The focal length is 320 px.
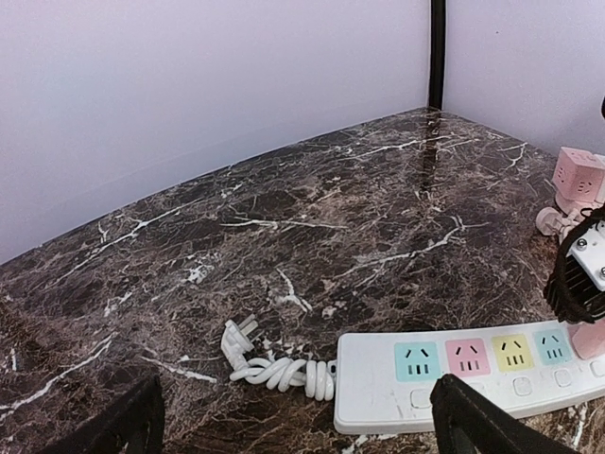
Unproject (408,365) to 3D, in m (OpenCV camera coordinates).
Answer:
(0.085, 0.102, 0.218)

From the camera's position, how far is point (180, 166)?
566 mm

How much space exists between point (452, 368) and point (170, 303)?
11.15 inches

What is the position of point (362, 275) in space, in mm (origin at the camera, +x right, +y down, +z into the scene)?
(72, 50, 338)

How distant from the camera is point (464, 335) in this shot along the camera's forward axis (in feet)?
0.753

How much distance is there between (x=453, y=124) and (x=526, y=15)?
333mm

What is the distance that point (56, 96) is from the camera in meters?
0.386

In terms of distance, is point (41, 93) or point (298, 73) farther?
point (298, 73)

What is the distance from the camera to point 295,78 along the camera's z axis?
0.600m

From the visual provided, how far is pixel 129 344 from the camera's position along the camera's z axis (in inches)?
11.36

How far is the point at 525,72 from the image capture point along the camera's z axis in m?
0.563

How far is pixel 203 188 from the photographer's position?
1.722 ft

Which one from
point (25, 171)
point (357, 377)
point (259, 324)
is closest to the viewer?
point (357, 377)

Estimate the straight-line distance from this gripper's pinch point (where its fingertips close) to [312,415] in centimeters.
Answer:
16.0

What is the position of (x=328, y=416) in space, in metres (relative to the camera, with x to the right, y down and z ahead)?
(0.026, 0.145, 0.221)

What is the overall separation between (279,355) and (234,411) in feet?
0.213

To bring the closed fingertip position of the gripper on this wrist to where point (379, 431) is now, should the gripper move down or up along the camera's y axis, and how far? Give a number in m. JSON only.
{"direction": "down", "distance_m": 0.092}

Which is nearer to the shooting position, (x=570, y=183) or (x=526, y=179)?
(x=570, y=183)

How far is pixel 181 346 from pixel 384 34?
744 millimetres

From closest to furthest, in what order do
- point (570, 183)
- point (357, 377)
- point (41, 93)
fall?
point (357, 377) → point (570, 183) → point (41, 93)

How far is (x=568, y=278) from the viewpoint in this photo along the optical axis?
0.428 feet

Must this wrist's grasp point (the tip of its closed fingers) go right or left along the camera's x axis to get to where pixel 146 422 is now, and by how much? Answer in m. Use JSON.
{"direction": "left", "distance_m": 0.046}

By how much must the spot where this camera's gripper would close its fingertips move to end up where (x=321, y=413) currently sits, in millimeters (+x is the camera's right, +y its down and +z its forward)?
(19, 90, 132)

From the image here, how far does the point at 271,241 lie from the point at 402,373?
231 mm

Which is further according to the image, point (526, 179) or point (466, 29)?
point (466, 29)

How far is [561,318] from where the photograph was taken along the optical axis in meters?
0.134

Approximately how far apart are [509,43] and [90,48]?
859 millimetres
